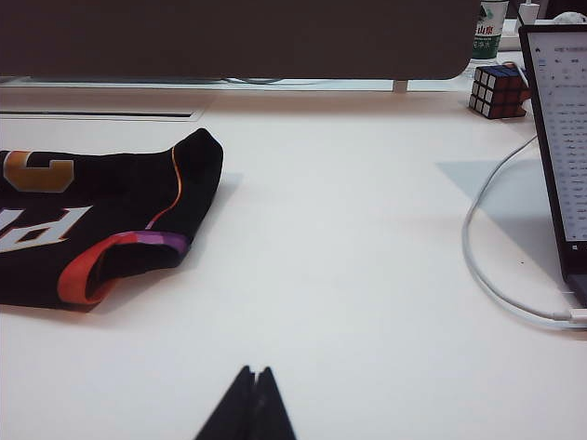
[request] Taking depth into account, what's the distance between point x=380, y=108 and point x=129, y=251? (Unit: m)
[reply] 0.487 m
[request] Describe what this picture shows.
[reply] A white tabletop holds a folded black cloth with colourful trim on the left, and a laptop, a white cable, a puzzle cube and a bottle on the right, with dark gripper tips at the bottom.
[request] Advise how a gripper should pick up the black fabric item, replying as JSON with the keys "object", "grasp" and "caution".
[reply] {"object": "black fabric item", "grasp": "pinch a raised fold or edge of the cloth between the fingertips and lift slowly", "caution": "the cloth is soft and may unfold or drag on the table as it is lifted"}
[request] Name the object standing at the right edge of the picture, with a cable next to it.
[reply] It is a laptop with its screen switched on.
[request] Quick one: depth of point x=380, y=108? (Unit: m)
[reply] 0.675 m
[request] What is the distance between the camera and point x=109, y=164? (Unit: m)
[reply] 0.410 m
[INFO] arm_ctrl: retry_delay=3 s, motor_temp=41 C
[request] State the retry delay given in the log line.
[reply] The retry delay is 3 s.
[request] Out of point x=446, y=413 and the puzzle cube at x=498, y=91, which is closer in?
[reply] point x=446, y=413
